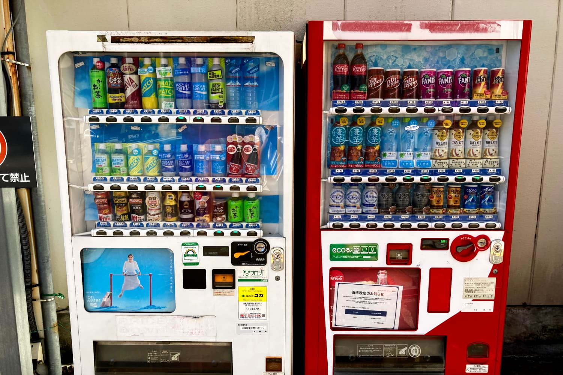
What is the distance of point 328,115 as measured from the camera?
6.87 ft

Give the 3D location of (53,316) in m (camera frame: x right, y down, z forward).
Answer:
(-1.75, 0.99, 2.59)

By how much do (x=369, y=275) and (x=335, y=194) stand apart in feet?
1.84

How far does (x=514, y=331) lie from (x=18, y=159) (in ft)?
13.8

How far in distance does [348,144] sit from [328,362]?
1411mm

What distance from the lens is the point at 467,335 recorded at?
2.14 meters

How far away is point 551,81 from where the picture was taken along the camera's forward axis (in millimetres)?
2787

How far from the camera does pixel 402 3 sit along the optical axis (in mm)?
2670

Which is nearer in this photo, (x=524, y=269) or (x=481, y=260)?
(x=481, y=260)

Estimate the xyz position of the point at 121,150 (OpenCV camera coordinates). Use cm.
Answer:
(-101, -23, 215)

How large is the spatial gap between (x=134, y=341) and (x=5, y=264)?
38.9 inches

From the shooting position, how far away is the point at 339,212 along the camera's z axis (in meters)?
2.16

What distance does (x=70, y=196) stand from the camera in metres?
2.02

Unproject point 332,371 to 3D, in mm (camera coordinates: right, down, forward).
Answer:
(331, 1201, 2199)

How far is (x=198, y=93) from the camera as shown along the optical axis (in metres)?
2.10

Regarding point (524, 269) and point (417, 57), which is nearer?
point (417, 57)

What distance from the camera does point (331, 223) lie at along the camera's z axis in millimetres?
2088

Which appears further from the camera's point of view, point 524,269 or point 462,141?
point 524,269

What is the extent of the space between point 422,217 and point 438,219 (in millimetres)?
106

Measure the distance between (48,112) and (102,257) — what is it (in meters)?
1.47

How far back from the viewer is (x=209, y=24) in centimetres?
271
